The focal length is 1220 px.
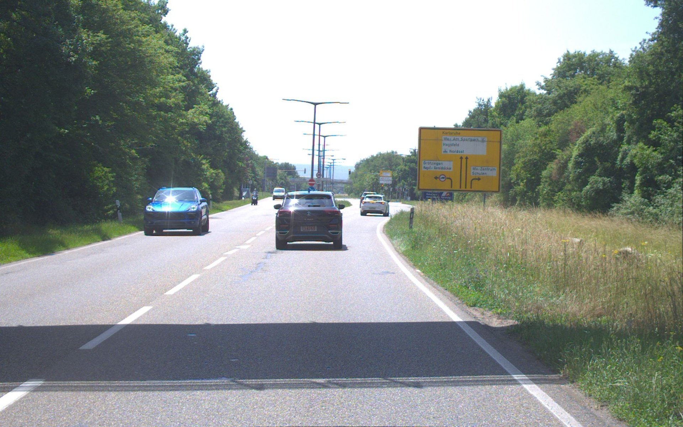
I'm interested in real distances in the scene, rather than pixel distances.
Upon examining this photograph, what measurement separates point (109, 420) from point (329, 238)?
75.5 ft

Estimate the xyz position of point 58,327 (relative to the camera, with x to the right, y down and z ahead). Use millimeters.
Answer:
(-3065, 1287, 13308)

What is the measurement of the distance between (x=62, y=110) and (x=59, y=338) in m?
29.3

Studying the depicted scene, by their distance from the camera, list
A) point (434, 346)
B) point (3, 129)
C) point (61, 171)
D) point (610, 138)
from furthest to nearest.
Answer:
point (610, 138)
point (61, 171)
point (3, 129)
point (434, 346)

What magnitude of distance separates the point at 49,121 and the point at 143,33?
11.0 meters

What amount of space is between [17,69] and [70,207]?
809 cm

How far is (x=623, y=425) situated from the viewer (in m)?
8.03

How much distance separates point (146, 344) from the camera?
466 inches

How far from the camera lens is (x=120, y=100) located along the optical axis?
5071 cm

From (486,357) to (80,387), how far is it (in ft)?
12.8

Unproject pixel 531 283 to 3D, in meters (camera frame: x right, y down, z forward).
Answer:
(3.00, 1.15, 19.03)

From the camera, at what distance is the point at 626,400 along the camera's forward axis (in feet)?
28.2

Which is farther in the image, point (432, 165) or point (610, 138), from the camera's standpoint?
point (610, 138)

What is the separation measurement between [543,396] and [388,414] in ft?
4.82

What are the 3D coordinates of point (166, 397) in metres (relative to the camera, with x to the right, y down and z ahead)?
(-1.26, 1.37, 8.92)

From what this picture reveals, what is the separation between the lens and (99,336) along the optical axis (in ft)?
41.1

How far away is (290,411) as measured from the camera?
8.33m

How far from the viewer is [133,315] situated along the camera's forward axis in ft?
48.0

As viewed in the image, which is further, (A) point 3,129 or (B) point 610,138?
(B) point 610,138

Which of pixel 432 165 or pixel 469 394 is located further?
pixel 432 165

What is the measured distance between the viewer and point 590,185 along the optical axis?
76.7 m

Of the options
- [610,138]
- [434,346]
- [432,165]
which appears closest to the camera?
[434,346]

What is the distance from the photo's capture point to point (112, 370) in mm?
10161
